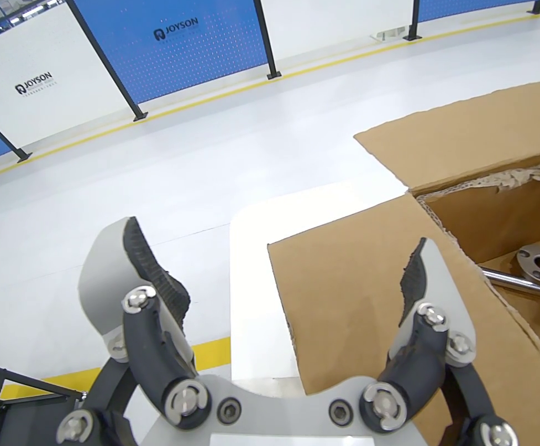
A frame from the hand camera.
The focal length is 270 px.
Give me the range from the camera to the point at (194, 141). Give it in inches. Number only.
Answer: 80.1
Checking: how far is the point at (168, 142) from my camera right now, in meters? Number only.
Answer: 2.114
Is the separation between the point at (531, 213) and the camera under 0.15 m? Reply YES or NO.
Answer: NO
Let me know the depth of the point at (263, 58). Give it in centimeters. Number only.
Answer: 243.9
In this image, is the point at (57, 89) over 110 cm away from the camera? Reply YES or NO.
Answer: YES
